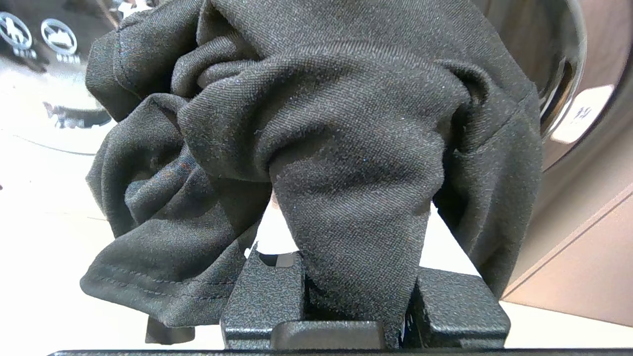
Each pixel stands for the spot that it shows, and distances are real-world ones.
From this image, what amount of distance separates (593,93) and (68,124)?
3.108 ft

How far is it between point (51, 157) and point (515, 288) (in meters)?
1.210

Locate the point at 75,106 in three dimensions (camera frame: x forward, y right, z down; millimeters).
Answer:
(637, -498, -151)

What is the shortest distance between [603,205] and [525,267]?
9.73 inches

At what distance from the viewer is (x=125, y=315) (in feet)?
2.468

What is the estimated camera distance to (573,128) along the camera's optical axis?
1.643ft

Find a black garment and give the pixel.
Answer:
[346, 123]

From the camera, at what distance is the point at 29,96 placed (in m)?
0.630

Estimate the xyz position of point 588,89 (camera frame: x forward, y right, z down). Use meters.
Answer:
(0.458, 0.389, -0.132)

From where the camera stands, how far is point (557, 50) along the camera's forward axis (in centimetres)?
42.8

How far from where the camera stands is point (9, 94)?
63.0 cm

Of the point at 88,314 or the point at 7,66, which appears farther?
the point at 88,314

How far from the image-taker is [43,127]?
2.171 feet

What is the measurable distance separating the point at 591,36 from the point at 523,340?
2.404 ft

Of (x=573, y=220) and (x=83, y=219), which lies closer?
(x=573, y=220)

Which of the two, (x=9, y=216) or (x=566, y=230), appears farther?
(x=9, y=216)

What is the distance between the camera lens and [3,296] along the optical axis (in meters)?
0.756

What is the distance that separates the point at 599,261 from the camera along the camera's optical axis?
71.1 cm
